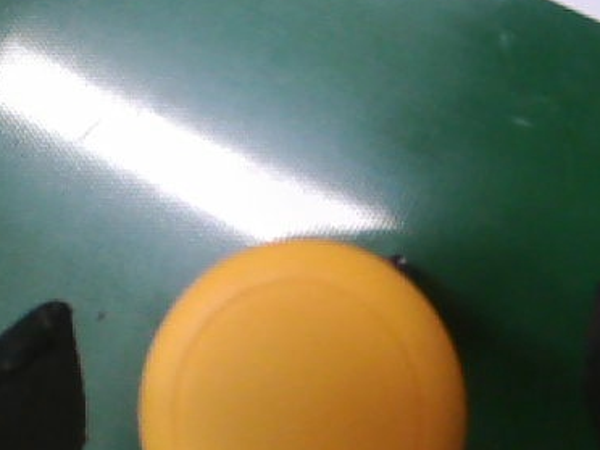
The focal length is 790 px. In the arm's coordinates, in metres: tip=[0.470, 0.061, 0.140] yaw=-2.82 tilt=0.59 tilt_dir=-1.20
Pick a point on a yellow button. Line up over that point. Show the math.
Yellow button: at (302, 391)
Spot straight below the gripper: (346, 356)
Gap right in the image ≈ -0.007 m
Gap up in the image ≈ -0.004 m
Image right, in the arm's axes = (cos(yaw), sin(yaw)) = (cos(-2.82), sin(-2.82)) = (-0.949, -0.316)
Image up, in the arm's axes = (-sin(yaw), cos(yaw)) = (0.316, -0.949)
Move = gap right * image right + gap up * image up = -0.007 * (-0.949, -0.316) + (-0.004) * (0.316, -0.949) = (0.005, 0.006) m
Goal = tip + move = (0.470, 0.061) + (0.005, 0.006) = (0.475, 0.067) m
Length of the move = sqrt(0.005^2 + 0.006^2) = 0.008 m
Lined up before moving (within 0.02 m)? 0.008 < 0.02, so yes
